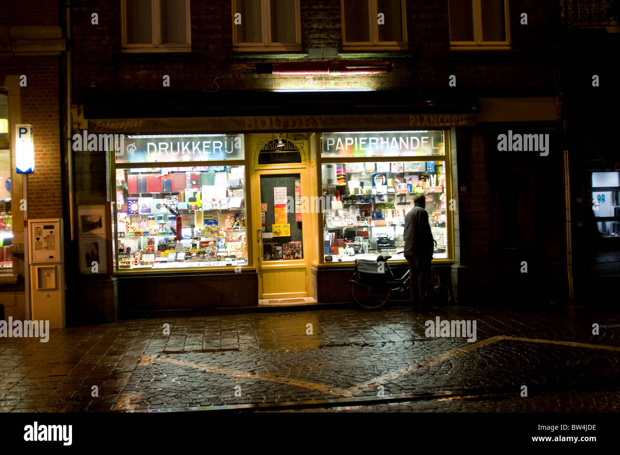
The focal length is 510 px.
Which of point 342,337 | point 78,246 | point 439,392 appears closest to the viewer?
point 439,392

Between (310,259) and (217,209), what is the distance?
7.11ft

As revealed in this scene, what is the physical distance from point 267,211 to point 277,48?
321cm

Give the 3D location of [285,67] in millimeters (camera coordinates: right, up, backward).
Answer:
(-455, 3020, -9734)

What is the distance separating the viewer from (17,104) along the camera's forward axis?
9406 millimetres

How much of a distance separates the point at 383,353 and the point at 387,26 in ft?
22.0

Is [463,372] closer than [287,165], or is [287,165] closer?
[463,372]

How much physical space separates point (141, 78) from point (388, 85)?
187 inches

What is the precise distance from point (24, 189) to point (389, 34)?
759 cm

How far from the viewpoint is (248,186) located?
1027 centimetres

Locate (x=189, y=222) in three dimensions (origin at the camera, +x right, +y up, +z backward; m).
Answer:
(-2.40, 0.09, -10.21)

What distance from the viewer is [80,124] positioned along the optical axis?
30.8 ft

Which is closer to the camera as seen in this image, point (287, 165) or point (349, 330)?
point (349, 330)

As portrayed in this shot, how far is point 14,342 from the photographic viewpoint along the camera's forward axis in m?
8.14

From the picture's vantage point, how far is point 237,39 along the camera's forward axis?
32.8 feet

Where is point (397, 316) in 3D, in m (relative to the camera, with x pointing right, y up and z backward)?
(1.57, -1.61, -9.28)

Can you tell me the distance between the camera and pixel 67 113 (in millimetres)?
9469

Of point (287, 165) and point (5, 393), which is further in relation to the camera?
point (287, 165)

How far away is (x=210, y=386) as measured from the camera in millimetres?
5840

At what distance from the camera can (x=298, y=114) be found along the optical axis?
9.62 meters

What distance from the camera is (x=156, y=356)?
7.12 meters

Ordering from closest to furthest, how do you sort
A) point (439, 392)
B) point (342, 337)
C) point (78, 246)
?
1. point (439, 392)
2. point (342, 337)
3. point (78, 246)

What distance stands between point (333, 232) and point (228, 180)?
7.74ft
